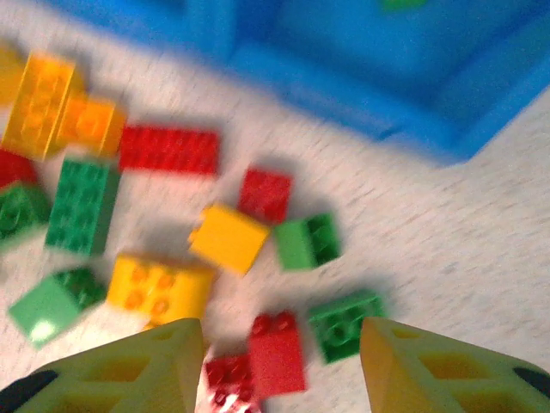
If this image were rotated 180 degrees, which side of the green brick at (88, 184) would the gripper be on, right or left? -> Left.
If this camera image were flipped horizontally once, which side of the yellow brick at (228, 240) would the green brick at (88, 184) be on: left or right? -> Right.
